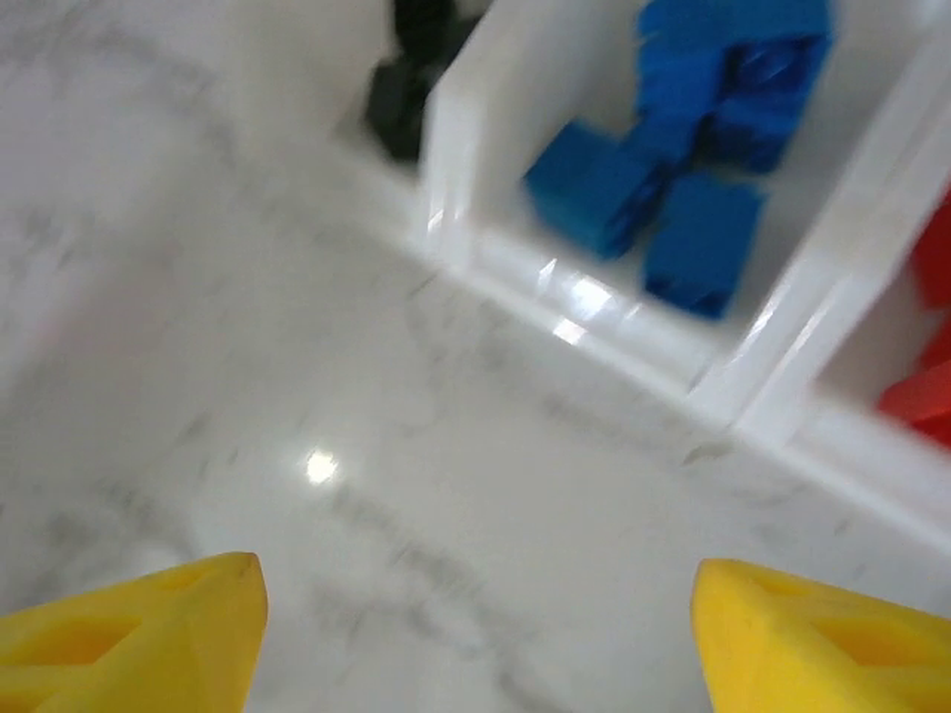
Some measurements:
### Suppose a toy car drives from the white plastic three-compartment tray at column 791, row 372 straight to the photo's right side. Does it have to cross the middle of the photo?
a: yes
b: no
b

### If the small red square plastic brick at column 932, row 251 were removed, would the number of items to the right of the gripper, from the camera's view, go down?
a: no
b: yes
b

